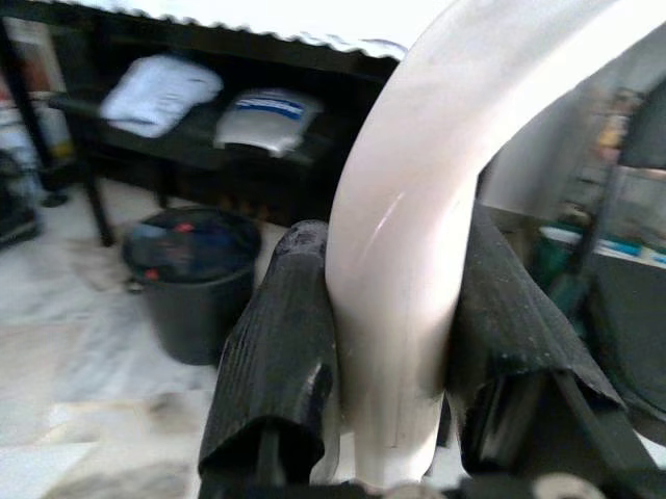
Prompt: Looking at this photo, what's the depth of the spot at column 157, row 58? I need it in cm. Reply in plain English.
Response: Close to 92.7 cm.

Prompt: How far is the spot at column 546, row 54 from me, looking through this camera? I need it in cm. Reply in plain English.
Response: Somewhere near 6.3 cm.

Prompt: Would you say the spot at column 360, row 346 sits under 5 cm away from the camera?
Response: Nope

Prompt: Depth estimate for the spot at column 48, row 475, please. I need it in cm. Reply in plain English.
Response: The camera is 74.8 cm from the spot at column 48, row 475.

